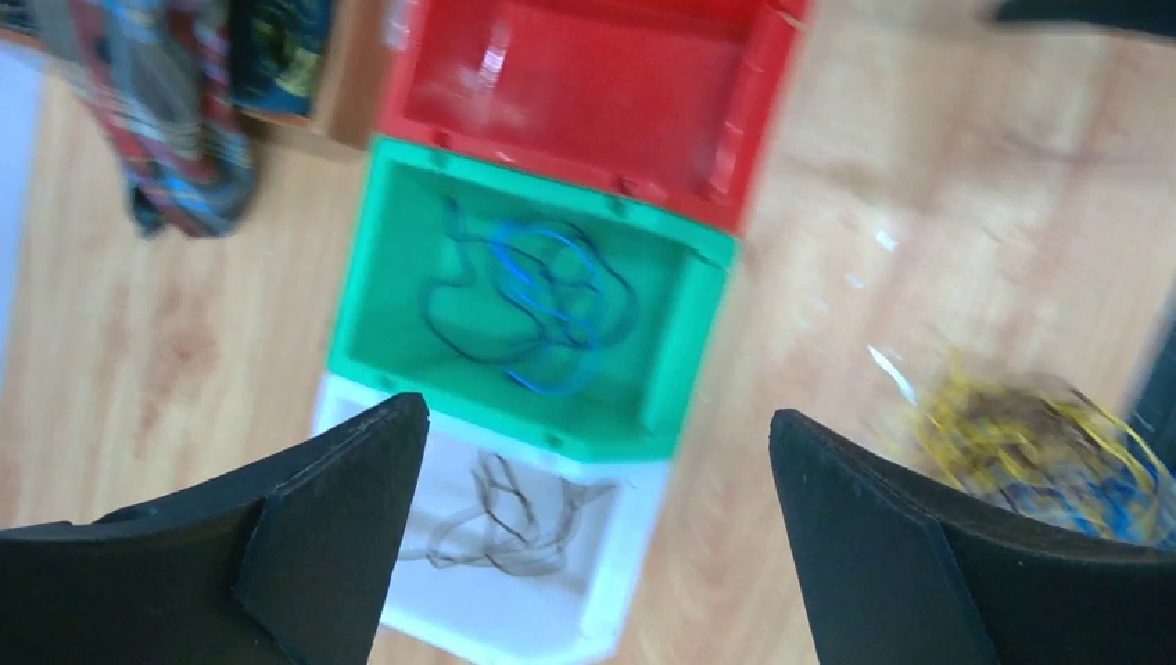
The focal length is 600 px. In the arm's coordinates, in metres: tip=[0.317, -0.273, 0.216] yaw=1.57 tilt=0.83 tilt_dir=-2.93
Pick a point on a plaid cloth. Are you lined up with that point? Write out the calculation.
Plaid cloth: at (140, 49)
Going straight down, the gripper lands at: (667, 356)
Error right in the image ≈ -0.234 m
Error up in the image ≈ 0.138 m
Image right, in the arm's axes = (cos(yaw), sin(yaw)) = (cos(1.57), sin(1.57)) = (0.001, 1.000)
Image up, in the arm's axes = (-sin(yaw), cos(yaw)) = (-1.000, 0.001)
Move = error right * image right + error up * image up = -0.234 * (0.001, 1.000) + 0.138 * (-1.000, 0.001) = (-0.138, -0.234) m
Goal = tip + move = (0.317, -0.273) + (-0.138, -0.234) = (0.179, -0.507) m
Distance to move = sqrt((-0.138)^2 + (-0.234)^2) = 0.272 m
Lined up (within 0.02 m)? 0.272 >= 0.02, so no
